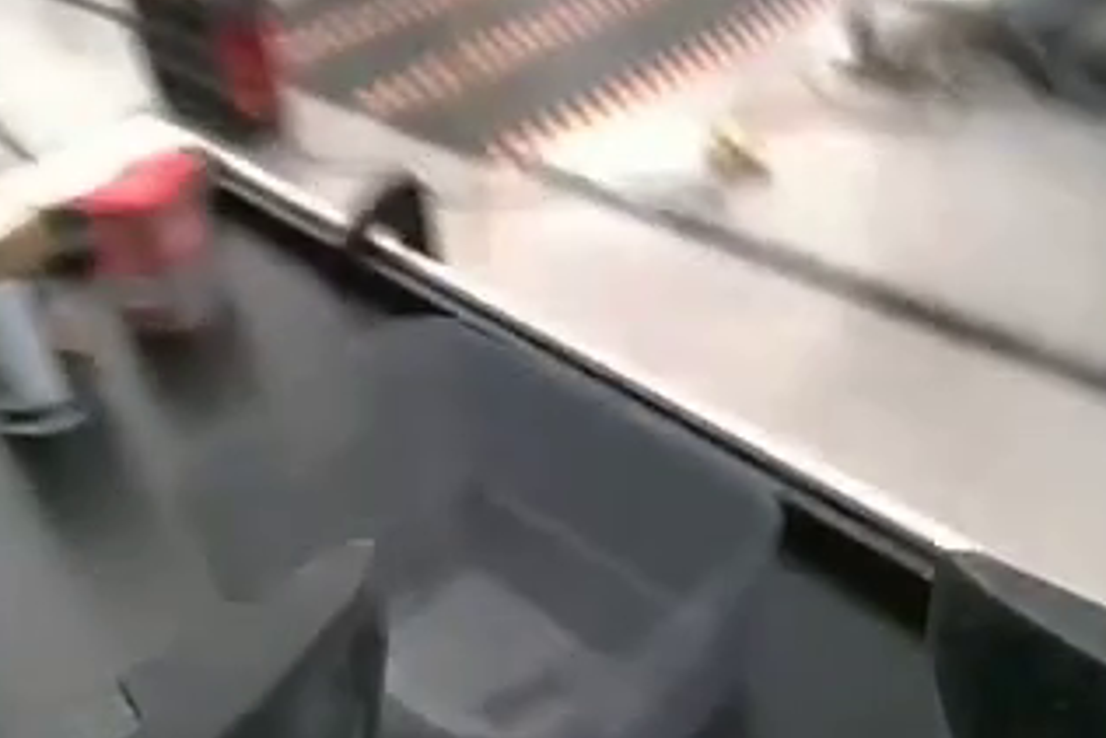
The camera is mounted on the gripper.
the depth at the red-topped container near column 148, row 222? around 0.634 m
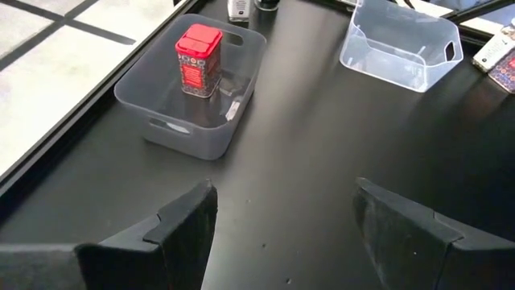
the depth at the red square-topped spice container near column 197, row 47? around 0.349 m
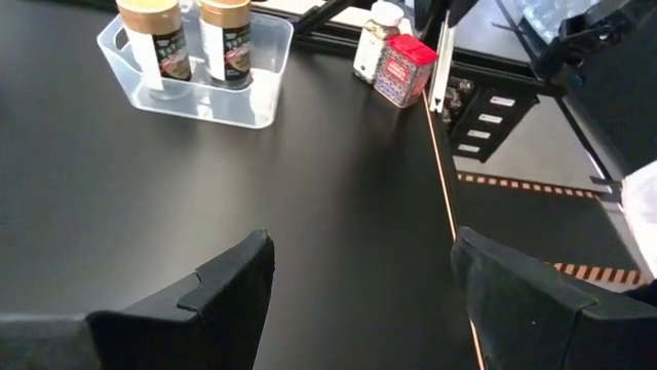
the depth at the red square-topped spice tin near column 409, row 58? around 0.474 m
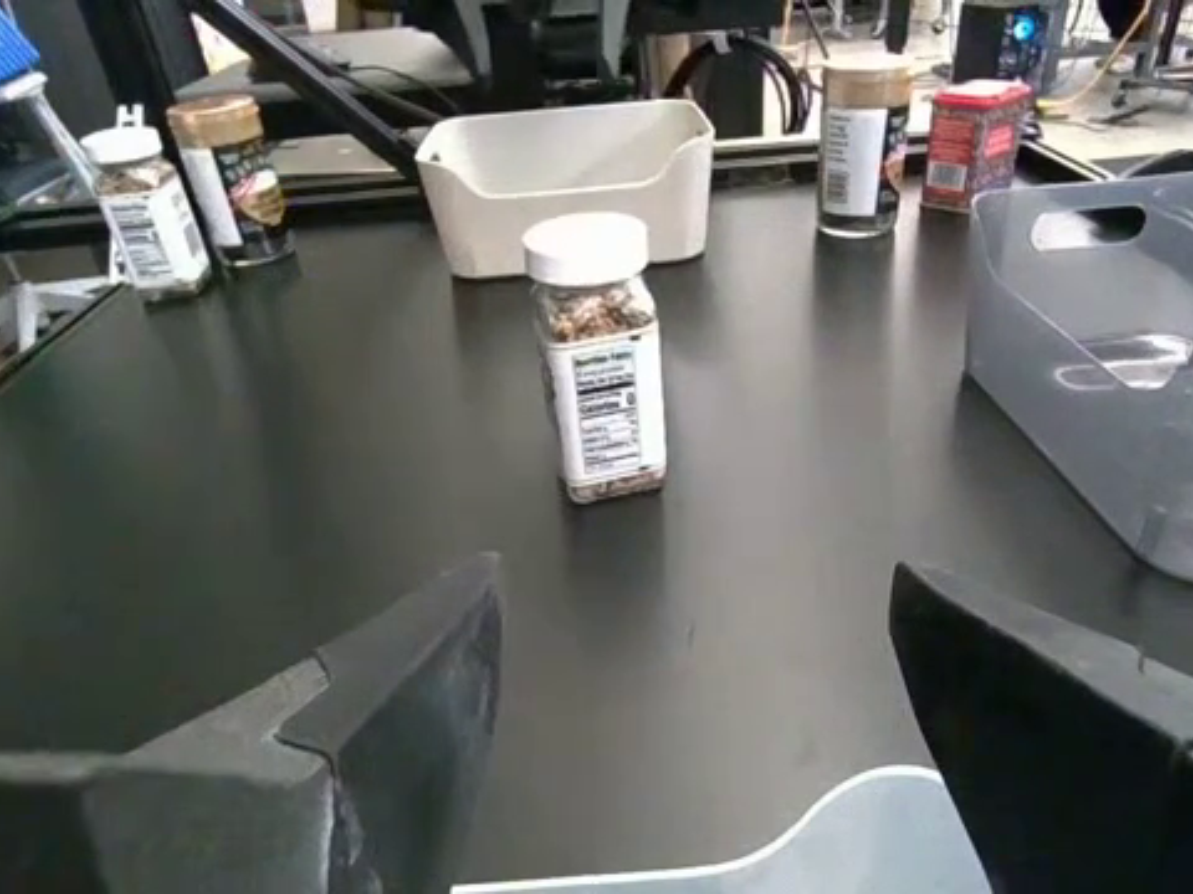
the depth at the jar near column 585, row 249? around 0.280 m
